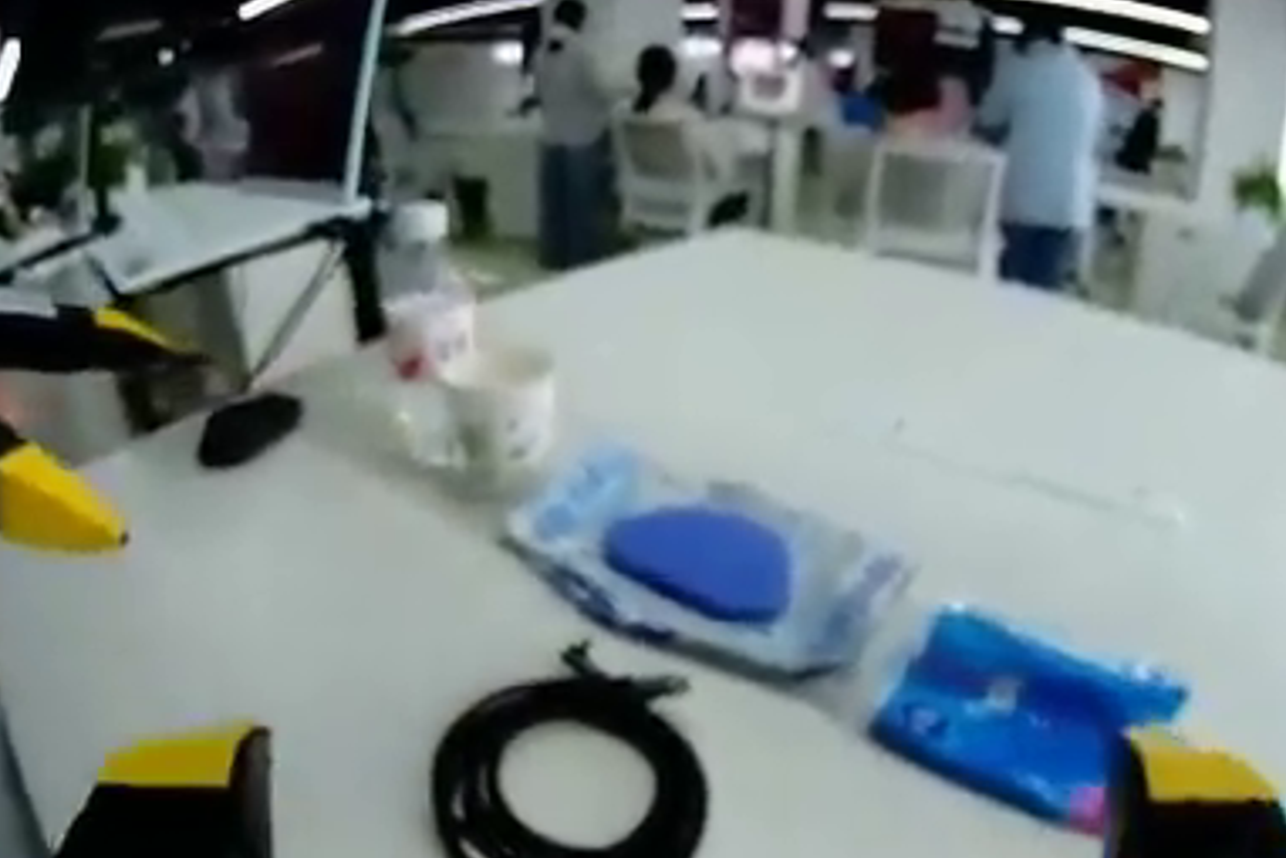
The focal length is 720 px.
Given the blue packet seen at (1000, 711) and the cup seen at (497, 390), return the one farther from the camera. From the camera's viewpoint, the farther of the blue packet seen at (1000, 711) and the cup seen at (497, 390) is the cup.
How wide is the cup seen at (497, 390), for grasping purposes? A grasp on the cup seen at (497, 390) requires a jaw opening of about 6.7 cm.
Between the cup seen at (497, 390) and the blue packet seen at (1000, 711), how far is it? Going straight from the blue packet seen at (1000, 711) to the cup seen at (497, 390) covers 31.7 cm.
